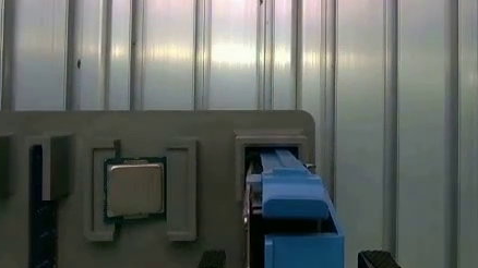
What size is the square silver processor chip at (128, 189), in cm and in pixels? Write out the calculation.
Actual span ≈ 3.1 cm
Edge pixels: (107, 190), (163, 188)
Span in pixels = √((163 - 107)² + (190 - 188)²) = 56 px
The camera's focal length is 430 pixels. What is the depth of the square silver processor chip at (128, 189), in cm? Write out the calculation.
Depth = focal length · actual span / span in pixels = 430 · 3.1 / 56 = 23.8 cm
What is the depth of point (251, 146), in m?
0.230
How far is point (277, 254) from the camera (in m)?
0.111
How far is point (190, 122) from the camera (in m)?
0.262
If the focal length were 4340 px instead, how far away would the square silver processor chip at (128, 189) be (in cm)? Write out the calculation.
Depth = focal length · actual span / span in pixels = 4340 · 3.1 / 56 = 240.2 cm
